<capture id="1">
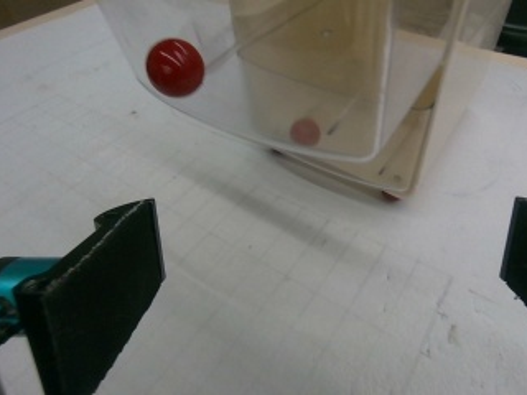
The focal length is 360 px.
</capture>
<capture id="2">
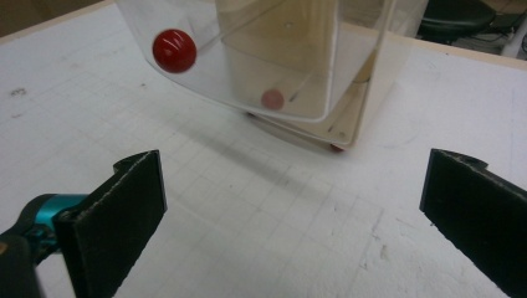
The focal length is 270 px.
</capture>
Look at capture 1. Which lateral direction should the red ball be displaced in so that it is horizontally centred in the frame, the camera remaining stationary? right
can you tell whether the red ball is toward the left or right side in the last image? left
